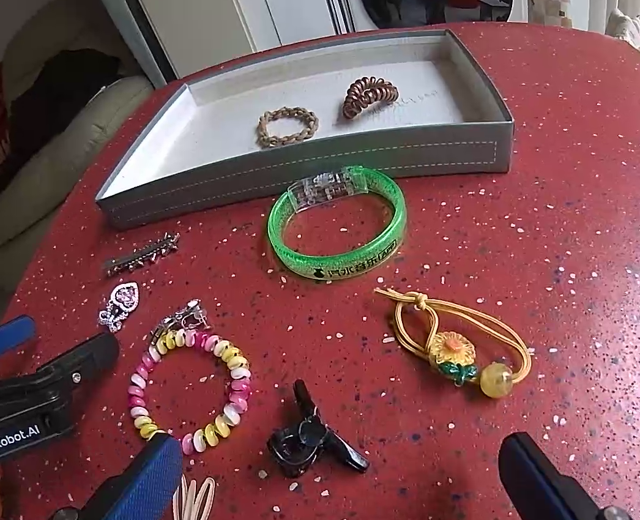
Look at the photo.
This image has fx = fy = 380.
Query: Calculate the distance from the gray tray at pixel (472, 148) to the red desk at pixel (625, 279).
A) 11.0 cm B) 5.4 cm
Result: A) 11.0 cm
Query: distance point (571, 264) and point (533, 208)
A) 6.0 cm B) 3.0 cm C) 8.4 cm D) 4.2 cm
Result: D) 4.2 cm
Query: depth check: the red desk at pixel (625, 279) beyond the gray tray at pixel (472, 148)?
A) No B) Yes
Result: A) No
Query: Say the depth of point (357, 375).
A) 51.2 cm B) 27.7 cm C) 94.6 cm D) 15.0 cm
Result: D) 15.0 cm
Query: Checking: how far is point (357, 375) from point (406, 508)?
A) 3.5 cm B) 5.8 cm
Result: B) 5.8 cm
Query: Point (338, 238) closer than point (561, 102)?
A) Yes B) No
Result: A) Yes
